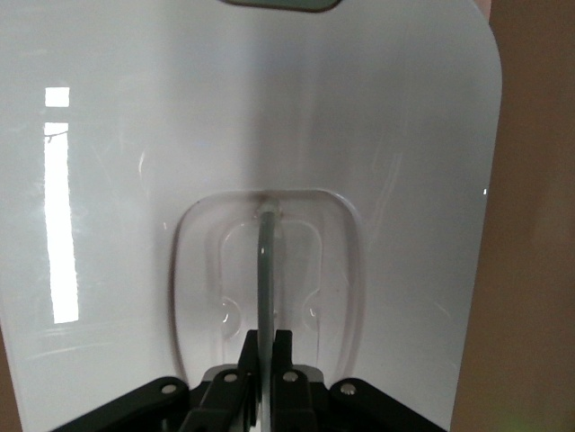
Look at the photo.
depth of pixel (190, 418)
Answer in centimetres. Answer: 9.0 cm or so.
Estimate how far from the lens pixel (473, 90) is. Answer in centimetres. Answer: About 21.6 cm from the camera.
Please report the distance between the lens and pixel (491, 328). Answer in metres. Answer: 0.439 m from the camera.
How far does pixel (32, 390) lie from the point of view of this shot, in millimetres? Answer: About 212 mm from the camera.
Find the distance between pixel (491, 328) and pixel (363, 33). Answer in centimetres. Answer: Close to 40.6 cm.
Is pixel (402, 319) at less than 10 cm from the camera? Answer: nope
